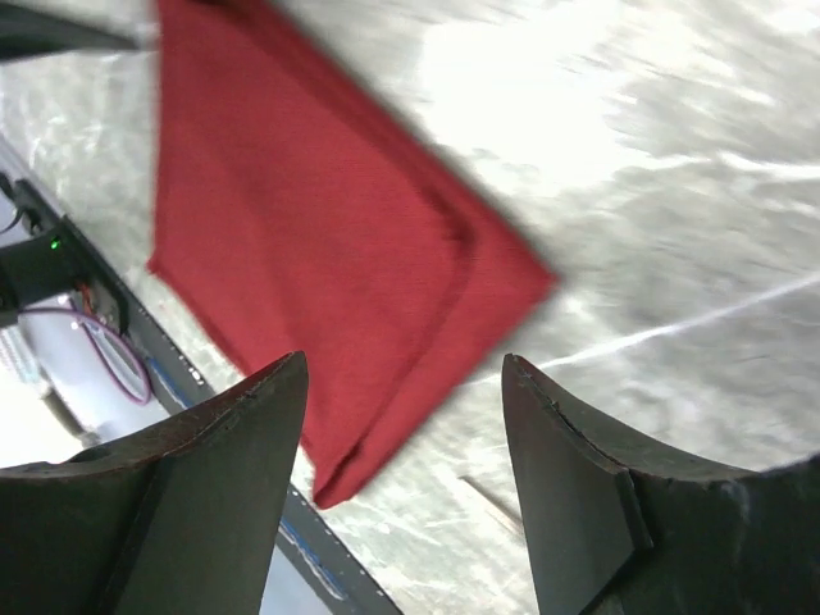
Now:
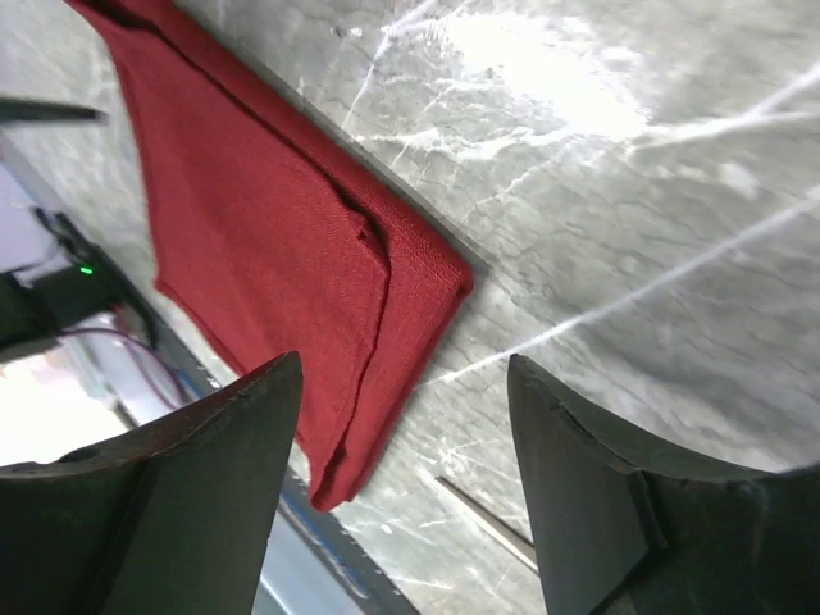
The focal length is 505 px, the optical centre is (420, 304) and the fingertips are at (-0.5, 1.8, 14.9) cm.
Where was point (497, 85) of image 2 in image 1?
[618, 109]
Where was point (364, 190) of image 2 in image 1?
[452, 192]
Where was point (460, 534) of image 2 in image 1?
[472, 534]
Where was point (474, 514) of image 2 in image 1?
[498, 513]
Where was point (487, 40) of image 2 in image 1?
[616, 67]
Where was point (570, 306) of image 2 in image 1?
[650, 319]
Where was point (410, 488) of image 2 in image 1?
[423, 488]
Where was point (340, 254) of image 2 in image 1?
[406, 252]
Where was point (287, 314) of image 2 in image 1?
[318, 307]
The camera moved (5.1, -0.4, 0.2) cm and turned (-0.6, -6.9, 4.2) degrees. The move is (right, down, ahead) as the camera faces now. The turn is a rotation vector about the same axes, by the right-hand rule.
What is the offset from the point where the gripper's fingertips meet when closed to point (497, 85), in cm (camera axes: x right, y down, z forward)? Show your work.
In image 1: (618, 109)
Lens distortion: small
With the camera's turn undone = (618, 109) rotated by (0.6, 6.9, -4.2) degrees = (677, 75)
Parallax in x = 677 - 497 = 180 px
Pixels from centre = 677 - 420 = 257 px
Depth = (focal length * move right - pixels from centre * move ahead) / parallax = (505 * 5.1 - 257 * 0.2) / 180 = (2575.5 - 51.4) / 180 = 2524.1 / 180 = 14.0 cm
Right of the camera = (x - centre x) * depth / focal length = (497 - 420) * 14.0 / 505 = 2.1 cm
Down from the camera = (y - centre y) * depth / focal length = (85 - 304) * 14.0 / 505 = -6.1 cm
Offset = (right, down, depth) - fingertips = (2.1, -6.1, 14.0) - (-0.5, 1.8, 14.9) = (2.6, -7.9, -0.9) cm
If I closed now, would that point be between the fingertips? no
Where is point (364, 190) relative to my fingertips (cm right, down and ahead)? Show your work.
In image 1: (452, 192)
Lens distortion: small
With the camera's turn undone = (452, 192) rotated by (0.6, 6.9, -4.2) degrees = (505, 180)
Parallax in x = 505 - 364 = 141 px
Pixels from centre = 505 - 420 = 85 px
Depth = (focal length * move right - pixels from centre * move ahead) / parallax = (505 * 5.1 - 85 * 0.2) / 141 = (2575.5 - 17) / 141 = 2558.5 / 141 = 18.1 cm
Right of the camera = (x - centre x) * depth / focal length = (364 - 420) * 18.1 / 505 = -2.0 cm
Down from the camera = (y - centre y) * depth / focal length = (190 - 304) * 18.1 / 505 = -4.1 cm
Offset = (right, down, depth) - fingertips = (-2.0, -4.1, 18.1) - (-0.5, 1.8, 14.9) = (-1.5, -5.9, 3.2) cm
If I closed now, would that point be between the fingertips? no
